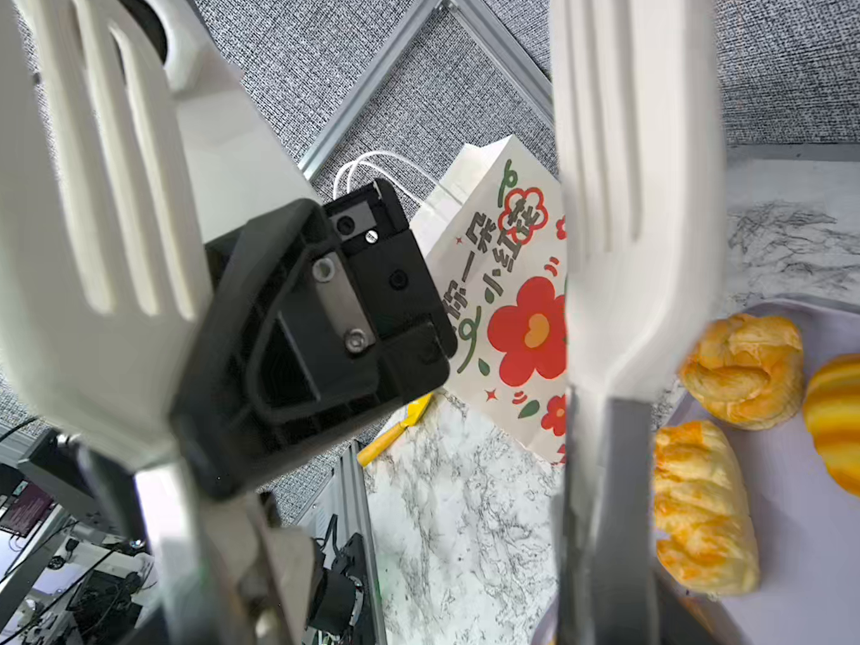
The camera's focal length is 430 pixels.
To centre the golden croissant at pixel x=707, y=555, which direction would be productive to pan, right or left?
Right
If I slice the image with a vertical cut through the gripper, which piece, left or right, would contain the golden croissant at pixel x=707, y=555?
Right
